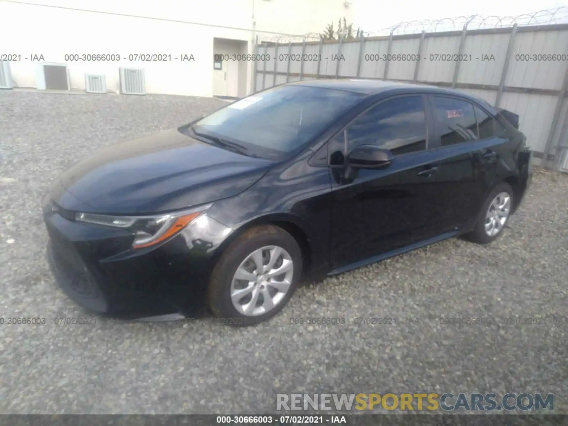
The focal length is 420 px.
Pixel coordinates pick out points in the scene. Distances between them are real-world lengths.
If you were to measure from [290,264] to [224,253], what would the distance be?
1.74 ft

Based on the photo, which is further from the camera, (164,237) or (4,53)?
(4,53)

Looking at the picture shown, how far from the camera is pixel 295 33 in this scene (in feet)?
65.9

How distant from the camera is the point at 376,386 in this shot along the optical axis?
243cm

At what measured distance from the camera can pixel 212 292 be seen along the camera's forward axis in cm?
258

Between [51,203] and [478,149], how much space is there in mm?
3603

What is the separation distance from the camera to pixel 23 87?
15.1 metres

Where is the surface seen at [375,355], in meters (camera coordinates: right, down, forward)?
(0.59, 0.92, 2.68)

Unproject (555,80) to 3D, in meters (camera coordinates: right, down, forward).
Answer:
(4.86, -2.36, 7.44)

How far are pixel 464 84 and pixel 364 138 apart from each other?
7.06 m

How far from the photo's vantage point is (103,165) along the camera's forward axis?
296 centimetres

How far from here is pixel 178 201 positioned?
245 cm

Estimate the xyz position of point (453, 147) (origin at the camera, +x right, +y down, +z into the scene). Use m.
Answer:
(1.52, -0.58, 3.72)

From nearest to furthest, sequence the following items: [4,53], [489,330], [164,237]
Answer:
1. [164,237]
2. [489,330]
3. [4,53]

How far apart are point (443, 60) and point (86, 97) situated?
10.8m

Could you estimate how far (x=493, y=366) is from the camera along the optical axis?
2.65m

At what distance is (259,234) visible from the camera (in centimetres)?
264

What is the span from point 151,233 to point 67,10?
16169 millimetres

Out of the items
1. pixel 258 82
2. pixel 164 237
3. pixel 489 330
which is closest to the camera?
pixel 164 237

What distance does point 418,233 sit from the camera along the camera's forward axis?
3631 millimetres

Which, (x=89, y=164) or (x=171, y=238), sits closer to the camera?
(x=171, y=238)

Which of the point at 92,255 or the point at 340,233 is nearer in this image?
the point at 92,255

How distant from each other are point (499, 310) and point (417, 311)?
69cm
